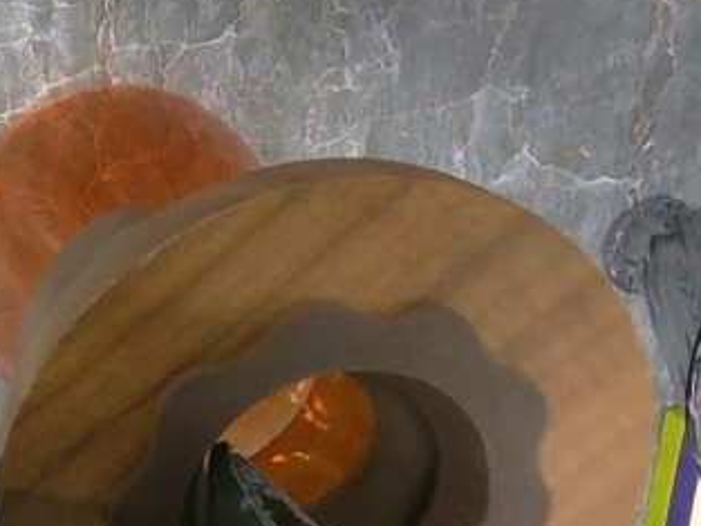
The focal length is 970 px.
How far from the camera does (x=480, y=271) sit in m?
0.14

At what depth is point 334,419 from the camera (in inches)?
6.67

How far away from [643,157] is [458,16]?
81 millimetres

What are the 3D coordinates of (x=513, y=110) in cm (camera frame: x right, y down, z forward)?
(4.5, -4.3, 30.6)

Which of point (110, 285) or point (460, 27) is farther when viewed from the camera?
point (460, 27)

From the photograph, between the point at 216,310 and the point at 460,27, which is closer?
the point at 216,310

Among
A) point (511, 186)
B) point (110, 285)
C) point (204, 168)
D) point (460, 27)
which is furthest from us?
point (511, 186)

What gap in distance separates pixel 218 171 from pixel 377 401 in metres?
0.12

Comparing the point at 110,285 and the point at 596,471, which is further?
the point at 596,471

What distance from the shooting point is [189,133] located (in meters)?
0.26

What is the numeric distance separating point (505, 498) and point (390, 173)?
54 mm

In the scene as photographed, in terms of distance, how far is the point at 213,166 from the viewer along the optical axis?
263mm

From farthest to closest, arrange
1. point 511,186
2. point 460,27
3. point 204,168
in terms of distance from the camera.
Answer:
point 511,186 → point 460,27 → point 204,168

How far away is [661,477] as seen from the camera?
0.38 metres

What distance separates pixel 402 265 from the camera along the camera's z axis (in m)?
0.13

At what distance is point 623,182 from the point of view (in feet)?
1.09

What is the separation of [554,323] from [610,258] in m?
0.20

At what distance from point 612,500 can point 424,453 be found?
0.03m

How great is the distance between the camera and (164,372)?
12.6cm

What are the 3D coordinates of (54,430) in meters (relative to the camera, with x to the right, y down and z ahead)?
(-0.039, 0.022, 0.123)

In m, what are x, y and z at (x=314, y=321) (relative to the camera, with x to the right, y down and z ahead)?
(-0.005, 0.008, 0.132)

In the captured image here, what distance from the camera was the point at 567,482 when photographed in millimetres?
154
